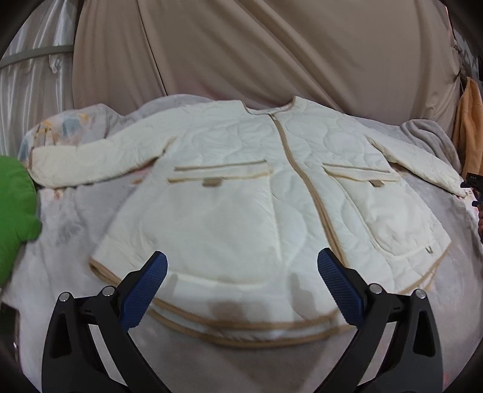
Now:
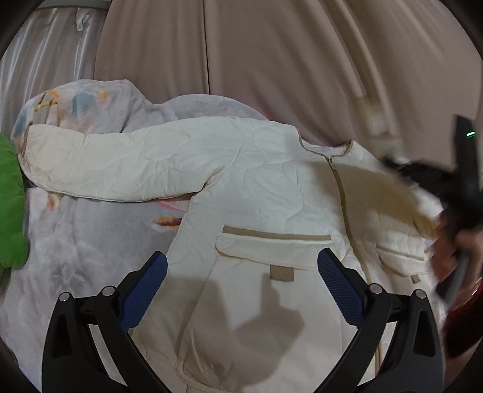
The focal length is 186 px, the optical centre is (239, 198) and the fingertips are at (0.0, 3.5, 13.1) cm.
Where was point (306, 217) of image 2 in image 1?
[243, 152]
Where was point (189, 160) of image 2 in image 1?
[152, 139]
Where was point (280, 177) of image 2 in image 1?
[222, 133]
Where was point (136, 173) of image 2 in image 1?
[117, 160]
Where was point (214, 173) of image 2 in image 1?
[170, 142]
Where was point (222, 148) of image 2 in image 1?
[176, 127]
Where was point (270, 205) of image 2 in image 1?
[211, 150]
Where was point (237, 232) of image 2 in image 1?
[184, 169]
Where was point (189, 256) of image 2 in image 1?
[149, 188]
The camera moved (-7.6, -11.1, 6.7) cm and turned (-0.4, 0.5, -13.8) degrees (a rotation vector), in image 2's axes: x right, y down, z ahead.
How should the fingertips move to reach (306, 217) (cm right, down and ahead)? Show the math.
In image 1: (243, 152)
Lens distortion: small
Corrected for the turn = (243, 152) rotated by (0.4, -0.5, 13.8) degrees = (252, 153)
Disparity in y = 153 - 217 = -64 px
Pixels from centre = 153 - 198 = -45 px
Depth = (focal length * move down - pixels from centre * move ahead) / disparity = (186 * (-11.1) - (-45) * 6.7) / (-64) = (-2064.6 - (-301.5)) / (-64) = -1763.1 / (-64) = 27.5 cm
Right of the camera ≈ 10.4 cm
Down from the camera ≈ 2.9 cm
From the fingertips = (right, down, depth) - fingertips = (10.4, 2.9, 27.5) - (0.0, 3.5, 13.1) = (10.4, -0.6, 14.4) cm
Between the fingers? no
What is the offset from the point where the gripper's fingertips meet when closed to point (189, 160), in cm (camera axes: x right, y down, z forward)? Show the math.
In image 1: (152, 139)
Lens distortion: too large to triangulate
Estimated depth ≈ 29.3 cm
Right of the camera ≈ -8.3 cm
Down from the camera ≈ -6.3 cm
From the fingertips = (right, down, depth) - fingertips = (-8.3, -6.3, 29.3) - (0.0, 3.5, 13.1) = (-8.3, -9.8, 16.2) cm
Between the fingers? no
